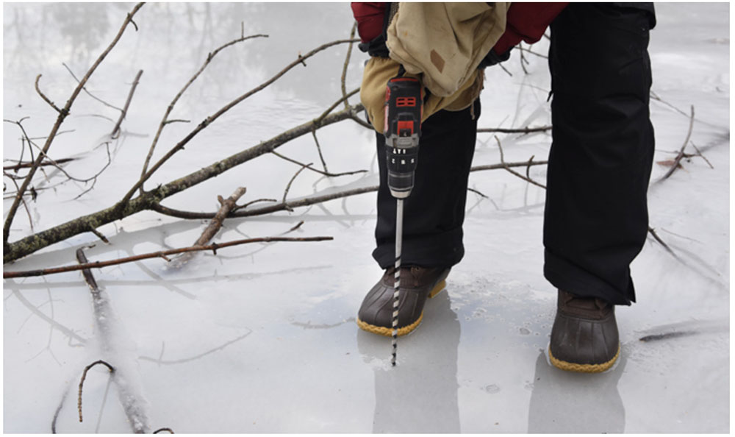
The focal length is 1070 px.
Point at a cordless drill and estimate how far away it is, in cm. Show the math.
Pixel: (400, 158)
Endpoints: (394, 363), (405, 79)
Size in the image = √((405 - 394)² + (363 - 79)²) = 284 px
Real size ≈ 41.5 cm
Depth = focal length · real size / size in the image = 1070 · 41.5 / 284 = 156.4 cm
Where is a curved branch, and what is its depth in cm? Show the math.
Pixel: (217, 115)
Endpoints: (117, 205), (351, 40)
Size in the image = √((351 - 117)² + (205 - 40)²) = 286 px
Real size ≈ 53.5 cm
Depth = focal length · real size / size in the image = 1070 · 53.5 / 286 = 200.2 cm
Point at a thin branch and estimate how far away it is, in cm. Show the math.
Pixel: (162, 192)
Endpoints: (3, 257), (361, 107)
Size in the image = √((361 - 3)² + (257 - 107)²) = 388 px
Real size ≈ 73.6 cm
Depth = focal length · real size / size in the image = 1070 · 73.6 / 388 = 203.0 cm
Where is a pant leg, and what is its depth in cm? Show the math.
Pixel: (430, 193)
Endpoints: (406, 264), (477, 99)
Size in the image = √((477 - 406)² + (264 - 99)²) = 180 px
Real size ≈ 29.2 cm
Depth = focal length · real size / size in the image = 1070 · 29.2 / 180 = 173.6 cm
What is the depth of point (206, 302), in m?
1.805
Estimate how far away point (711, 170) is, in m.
2.310
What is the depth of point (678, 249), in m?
1.958
